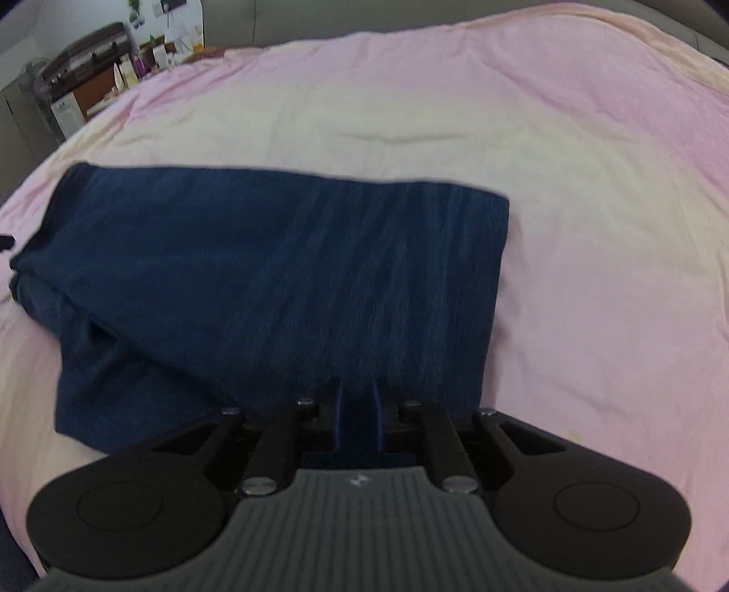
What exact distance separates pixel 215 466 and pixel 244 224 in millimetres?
212

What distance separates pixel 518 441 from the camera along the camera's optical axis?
0.243 ft

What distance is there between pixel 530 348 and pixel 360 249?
120 mm

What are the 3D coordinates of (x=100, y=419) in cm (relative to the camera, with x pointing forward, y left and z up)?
(14.9, 15.1, -6.7)

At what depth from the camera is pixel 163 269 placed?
0.220 m

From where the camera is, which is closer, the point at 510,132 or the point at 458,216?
the point at 458,216

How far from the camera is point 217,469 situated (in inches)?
2.52

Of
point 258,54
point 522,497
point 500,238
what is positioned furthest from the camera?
point 258,54

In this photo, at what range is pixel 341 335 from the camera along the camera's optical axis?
18.0 cm

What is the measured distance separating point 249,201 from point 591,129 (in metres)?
0.381

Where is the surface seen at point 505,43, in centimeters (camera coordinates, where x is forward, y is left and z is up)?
(41.2, -24.7, 44.1)

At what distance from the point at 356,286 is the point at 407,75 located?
37.4 cm

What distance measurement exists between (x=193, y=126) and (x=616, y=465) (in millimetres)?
536

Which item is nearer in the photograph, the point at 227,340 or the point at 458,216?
the point at 227,340

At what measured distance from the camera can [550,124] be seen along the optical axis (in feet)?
0.983

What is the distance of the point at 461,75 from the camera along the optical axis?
386 mm

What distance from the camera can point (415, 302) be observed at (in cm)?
18.8

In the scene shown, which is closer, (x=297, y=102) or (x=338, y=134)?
(x=338, y=134)

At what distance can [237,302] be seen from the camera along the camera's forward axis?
0.655ft

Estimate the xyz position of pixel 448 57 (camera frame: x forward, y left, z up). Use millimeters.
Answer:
(432, -143, 397)

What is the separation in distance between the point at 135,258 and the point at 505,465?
283 mm

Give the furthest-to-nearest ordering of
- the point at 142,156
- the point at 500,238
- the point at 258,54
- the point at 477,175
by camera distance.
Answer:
the point at 258,54 > the point at 142,156 > the point at 477,175 > the point at 500,238

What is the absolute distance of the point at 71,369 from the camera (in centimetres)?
16.2
